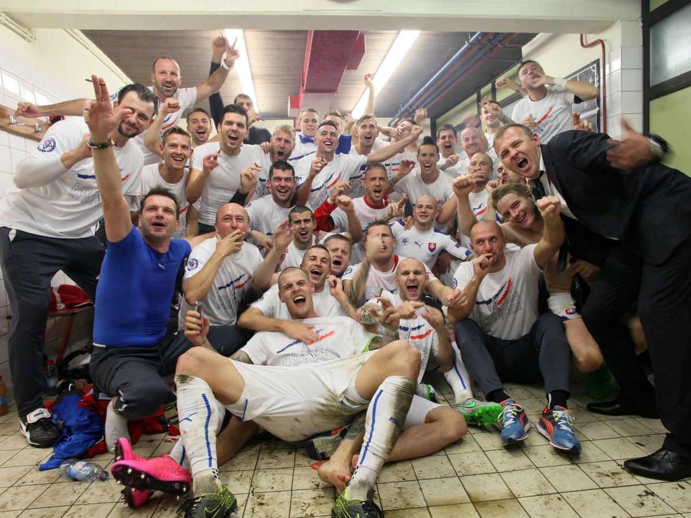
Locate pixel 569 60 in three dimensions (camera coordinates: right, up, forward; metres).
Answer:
(2.69, 2.39, 5.42)

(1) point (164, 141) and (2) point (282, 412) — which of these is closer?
(2) point (282, 412)

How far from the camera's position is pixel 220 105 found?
16.8ft

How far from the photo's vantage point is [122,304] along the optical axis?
96.2 inches

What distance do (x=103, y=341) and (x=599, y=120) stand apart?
5.12 metres

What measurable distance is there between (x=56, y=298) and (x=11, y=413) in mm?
1007

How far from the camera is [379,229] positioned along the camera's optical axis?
3410 mm

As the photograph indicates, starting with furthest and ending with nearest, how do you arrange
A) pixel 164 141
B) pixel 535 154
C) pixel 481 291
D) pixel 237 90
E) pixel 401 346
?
pixel 237 90, pixel 164 141, pixel 481 291, pixel 535 154, pixel 401 346

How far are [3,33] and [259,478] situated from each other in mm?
3832

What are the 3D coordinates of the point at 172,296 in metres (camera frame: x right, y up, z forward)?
(-1.03, -0.22, 2.68)

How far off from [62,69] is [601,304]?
512 cm

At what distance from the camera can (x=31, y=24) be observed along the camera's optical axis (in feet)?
12.4

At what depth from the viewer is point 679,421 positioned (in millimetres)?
1969

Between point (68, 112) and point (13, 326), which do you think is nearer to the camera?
point (13, 326)

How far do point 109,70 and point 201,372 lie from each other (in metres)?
5.51

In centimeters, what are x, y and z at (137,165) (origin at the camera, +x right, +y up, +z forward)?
(-151, 68, 327)

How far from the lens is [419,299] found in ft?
10.1

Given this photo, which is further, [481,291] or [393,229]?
[393,229]

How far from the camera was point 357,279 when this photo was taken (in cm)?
313

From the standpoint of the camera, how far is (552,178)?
2379 mm

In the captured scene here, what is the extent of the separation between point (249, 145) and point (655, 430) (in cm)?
388

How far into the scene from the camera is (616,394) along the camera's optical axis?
9.87 feet

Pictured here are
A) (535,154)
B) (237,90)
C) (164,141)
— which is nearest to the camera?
(535,154)
